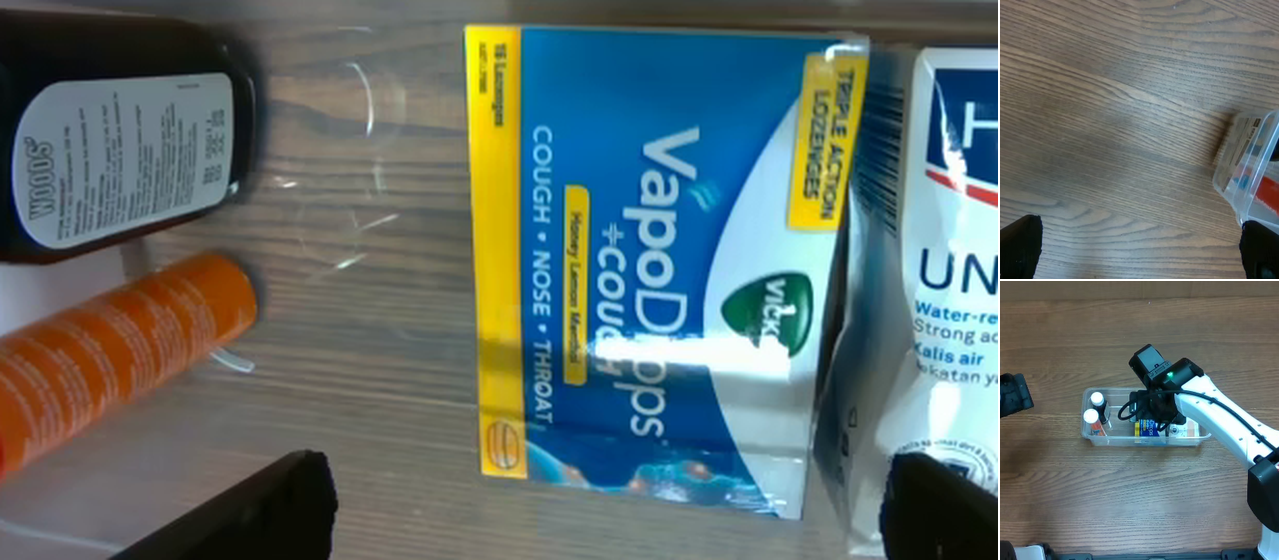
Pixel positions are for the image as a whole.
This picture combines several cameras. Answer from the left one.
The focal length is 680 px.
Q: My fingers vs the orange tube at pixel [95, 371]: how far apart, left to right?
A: 4.7in to the left.
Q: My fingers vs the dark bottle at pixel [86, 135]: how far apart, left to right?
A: 4.3in to the left.
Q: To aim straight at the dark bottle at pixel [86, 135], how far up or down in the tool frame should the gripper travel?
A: 1.3in up.
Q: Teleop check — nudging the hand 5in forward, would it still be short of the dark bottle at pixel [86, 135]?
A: No.
